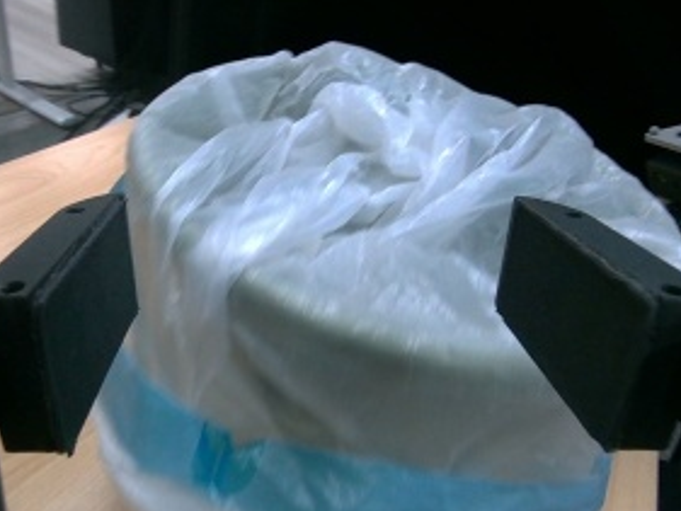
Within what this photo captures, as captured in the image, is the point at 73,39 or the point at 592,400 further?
the point at 73,39

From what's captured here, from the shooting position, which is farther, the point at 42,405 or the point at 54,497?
the point at 54,497

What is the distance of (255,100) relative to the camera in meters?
0.246

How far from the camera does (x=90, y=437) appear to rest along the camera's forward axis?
0.958ft

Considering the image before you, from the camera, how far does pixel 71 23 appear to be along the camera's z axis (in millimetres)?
1827

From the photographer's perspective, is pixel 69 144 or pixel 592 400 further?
pixel 69 144

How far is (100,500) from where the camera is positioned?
269 millimetres

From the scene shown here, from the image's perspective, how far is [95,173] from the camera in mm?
502

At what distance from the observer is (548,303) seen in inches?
3.82

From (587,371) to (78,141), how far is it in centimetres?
57.5

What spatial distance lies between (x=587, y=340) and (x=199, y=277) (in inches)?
3.95

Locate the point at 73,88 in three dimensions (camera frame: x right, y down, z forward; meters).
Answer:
(-1.036, -0.652, 1.925)

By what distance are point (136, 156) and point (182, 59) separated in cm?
156.2

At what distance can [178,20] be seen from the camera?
4.966ft

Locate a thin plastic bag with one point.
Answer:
(357, 182)

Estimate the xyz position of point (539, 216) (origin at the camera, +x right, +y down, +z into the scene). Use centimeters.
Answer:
(3.6, -0.7, 10.0)

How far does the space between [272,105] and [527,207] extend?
0.173m

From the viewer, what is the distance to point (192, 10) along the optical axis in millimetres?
1493
